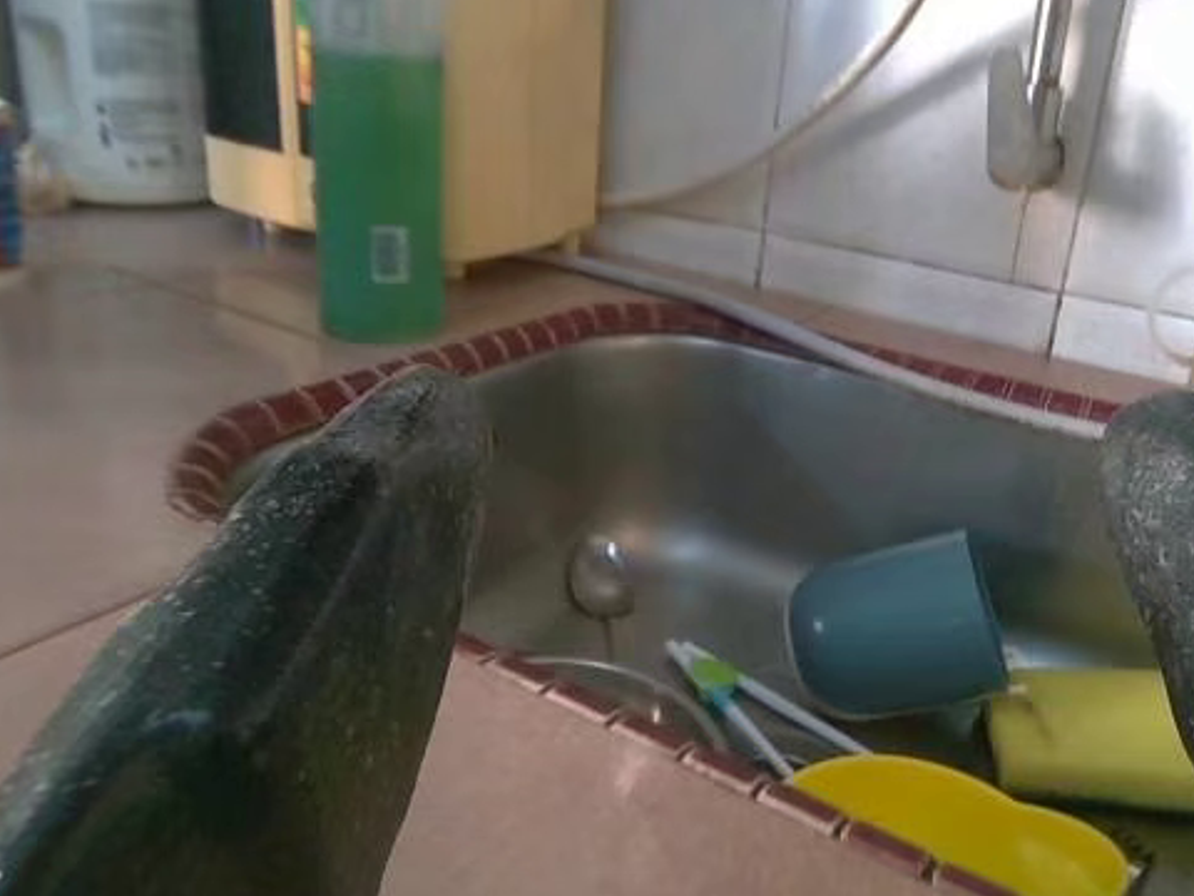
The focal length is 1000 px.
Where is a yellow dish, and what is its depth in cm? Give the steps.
Position in the image: (1043, 854)
Opposite edges: (830, 759), (1124, 892)
Span in the image = √((1124 − 830)² + (892 − 759)²) = 323 px
Actual span ≈ 10.8 cm
Distance from the camera = focal length × actual span / span in the image = 1000 × 10.8 / 323 = 33.4 cm
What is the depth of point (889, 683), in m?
0.463
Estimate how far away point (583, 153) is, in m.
0.648
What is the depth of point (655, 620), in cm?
56.6
